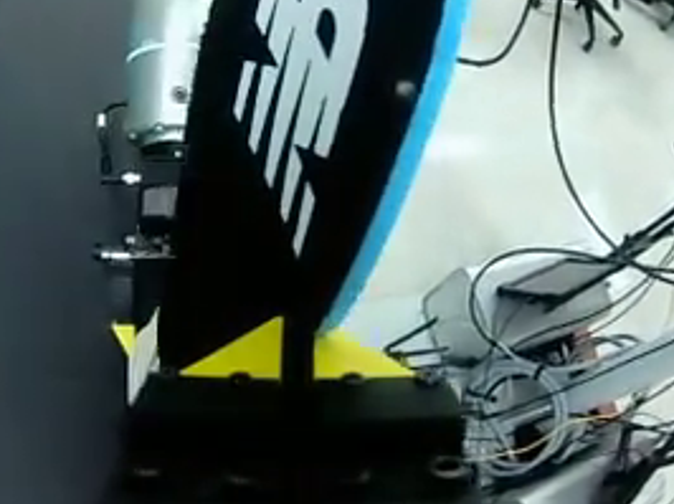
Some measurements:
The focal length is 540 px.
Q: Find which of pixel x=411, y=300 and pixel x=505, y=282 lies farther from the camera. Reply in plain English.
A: I'd go with pixel x=411, y=300.
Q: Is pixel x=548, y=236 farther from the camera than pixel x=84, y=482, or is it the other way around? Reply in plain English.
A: That's pixel x=548, y=236.
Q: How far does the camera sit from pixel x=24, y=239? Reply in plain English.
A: Maybe 0.46 meters.
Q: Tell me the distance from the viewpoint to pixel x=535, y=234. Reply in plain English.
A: Estimated at 1.81 meters.
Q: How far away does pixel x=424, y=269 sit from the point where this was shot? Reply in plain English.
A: 1.57 meters or so.
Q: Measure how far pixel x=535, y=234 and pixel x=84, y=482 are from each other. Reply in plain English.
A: I'd say 1.70 meters.
